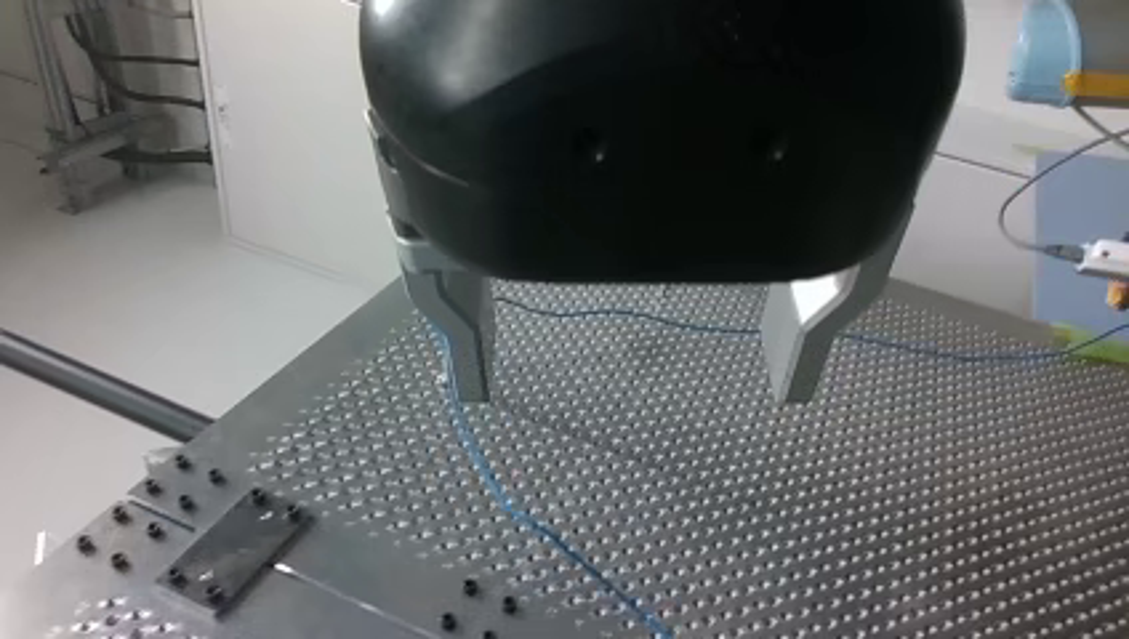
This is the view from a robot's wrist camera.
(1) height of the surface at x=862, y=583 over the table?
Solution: ~0.0 cm.
